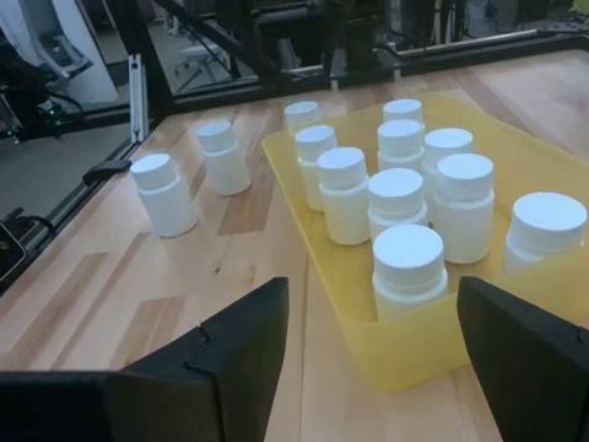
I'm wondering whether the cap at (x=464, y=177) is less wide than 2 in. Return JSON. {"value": true}
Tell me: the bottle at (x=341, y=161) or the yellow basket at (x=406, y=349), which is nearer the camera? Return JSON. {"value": "yellow basket"}
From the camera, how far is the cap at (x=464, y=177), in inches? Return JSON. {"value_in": 9.8}
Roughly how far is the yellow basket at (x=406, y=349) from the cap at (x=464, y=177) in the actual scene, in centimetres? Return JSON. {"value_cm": 11.6}
